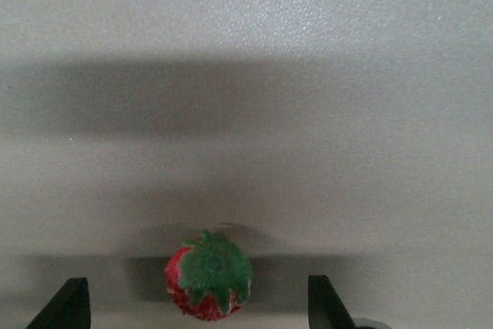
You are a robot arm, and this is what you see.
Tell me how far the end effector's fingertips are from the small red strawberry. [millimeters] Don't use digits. Thirty-two millimetres
